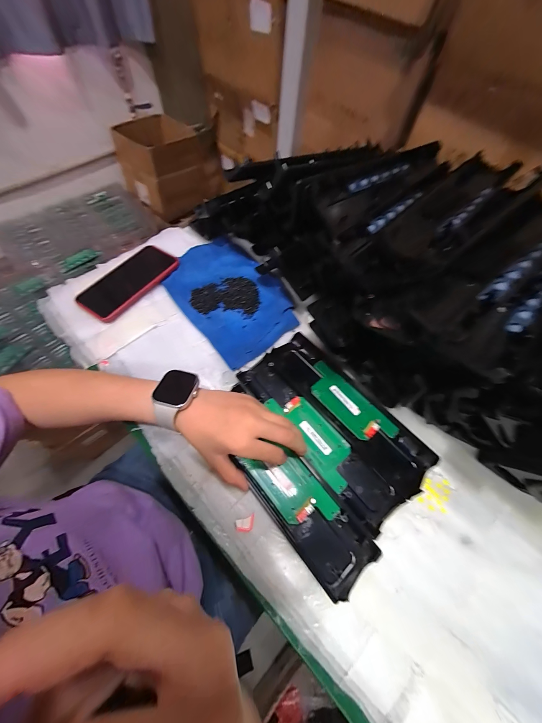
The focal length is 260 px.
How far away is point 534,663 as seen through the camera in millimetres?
245

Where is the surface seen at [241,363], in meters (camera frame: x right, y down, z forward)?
(-0.044, 0.003, 0.380)

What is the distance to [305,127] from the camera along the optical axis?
1.100m

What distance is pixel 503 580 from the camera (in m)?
0.276

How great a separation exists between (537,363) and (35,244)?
172.4cm

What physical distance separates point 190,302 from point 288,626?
424 mm

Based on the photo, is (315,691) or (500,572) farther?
(315,691)

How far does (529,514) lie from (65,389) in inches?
22.13

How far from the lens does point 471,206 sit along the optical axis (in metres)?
0.307

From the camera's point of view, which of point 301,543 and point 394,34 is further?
point 394,34

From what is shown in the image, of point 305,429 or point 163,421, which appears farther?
point 305,429

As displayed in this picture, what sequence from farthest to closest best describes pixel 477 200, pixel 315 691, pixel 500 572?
pixel 315 691 > pixel 477 200 > pixel 500 572

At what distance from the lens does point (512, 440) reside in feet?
0.775

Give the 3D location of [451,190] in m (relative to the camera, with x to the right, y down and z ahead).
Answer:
(0.236, -0.224, 0.337)

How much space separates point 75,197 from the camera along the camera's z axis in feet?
4.369

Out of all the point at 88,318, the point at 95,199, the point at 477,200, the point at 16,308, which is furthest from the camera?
the point at 95,199

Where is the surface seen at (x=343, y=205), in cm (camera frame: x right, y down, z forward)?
(8.6, -18.5, 30.7)

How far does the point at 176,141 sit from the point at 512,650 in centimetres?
187.7

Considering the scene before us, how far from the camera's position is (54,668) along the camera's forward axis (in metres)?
0.074

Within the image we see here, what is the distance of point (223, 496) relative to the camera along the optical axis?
11.84 inches

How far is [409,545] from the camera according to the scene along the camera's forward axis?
0.287 meters

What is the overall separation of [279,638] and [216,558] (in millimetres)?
704

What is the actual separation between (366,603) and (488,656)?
119 millimetres
